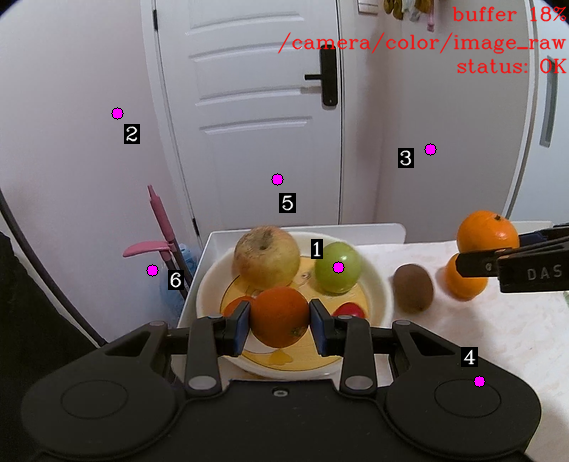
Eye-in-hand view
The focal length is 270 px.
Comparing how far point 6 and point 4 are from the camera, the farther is point 6.
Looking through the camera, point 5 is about 1238 millimetres away.
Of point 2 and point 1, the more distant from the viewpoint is point 2.
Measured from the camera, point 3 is 697 millimetres away.
